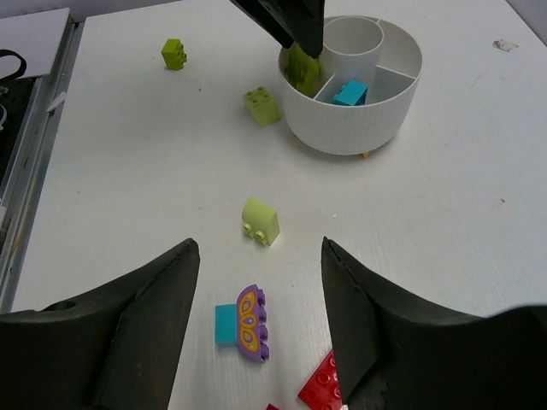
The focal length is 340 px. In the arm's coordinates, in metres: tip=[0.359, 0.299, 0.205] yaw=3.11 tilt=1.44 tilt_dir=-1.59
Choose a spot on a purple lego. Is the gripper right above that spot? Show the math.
Purple lego: pixel (251, 301)
Going straight down, the gripper lands at: (279, 333)
Offset right in the image ≈ -0.024 m
Offset up in the image ≈ 0.022 m
Image right, in the arm's axes = (cos(yaw), sin(yaw)) = (cos(3.11), sin(3.11)) = (-1.000, 0.032)
Image up, in the arm's axes = (-sin(yaw), cos(yaw)) = (-0.032, -1.000)
Move = offset right × image right + offset up × image up = -0.024 × (-1.000, 0.032) + 0.022 × (-0.032, -1.000) = (0.023, -0.023) m
Target = tip + move = (0.359, 0.299) + (0.023, -0.023) = (0.382, 0.276) m
Length of the move = √(0.023² + (-0.023)²) = 0.033 m
Lined up (within 0.02 m)? 0.033 ≥ 0.02, so no
